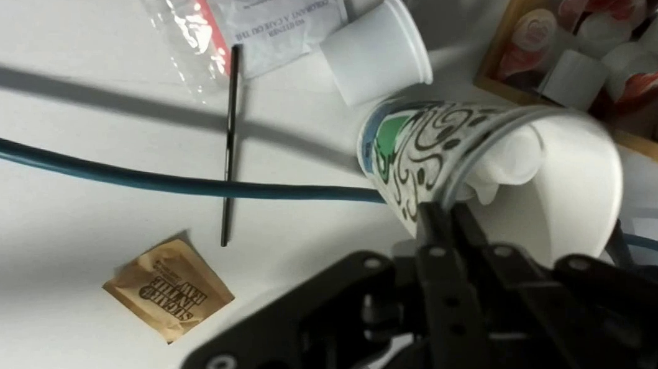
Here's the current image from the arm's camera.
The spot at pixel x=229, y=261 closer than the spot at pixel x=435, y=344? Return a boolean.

false

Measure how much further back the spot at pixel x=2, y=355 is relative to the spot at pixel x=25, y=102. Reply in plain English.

The depth gap between the spot at pixel x=25, y=102 and the farther spot at pixel x=2, y=355 is 0.053 metres.

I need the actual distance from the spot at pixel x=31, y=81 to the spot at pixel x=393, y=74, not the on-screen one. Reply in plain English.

The spot at pixel x=31, y=81 and the spot at pixel x=393, y=74 sit about 0.165 metres from each other.

